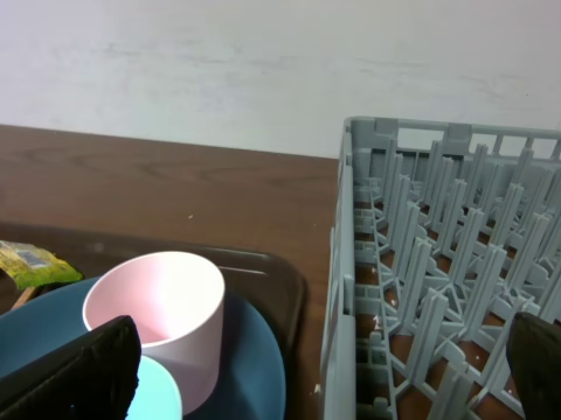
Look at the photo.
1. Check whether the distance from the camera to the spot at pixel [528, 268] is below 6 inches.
no
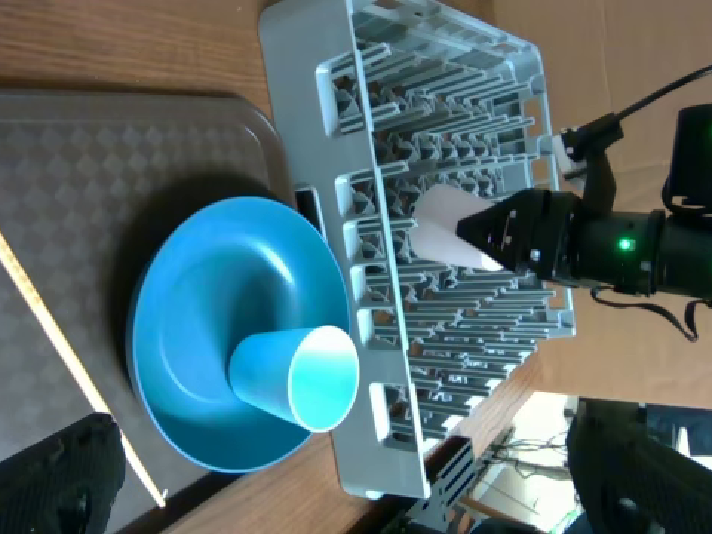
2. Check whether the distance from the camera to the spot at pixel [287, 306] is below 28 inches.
yes
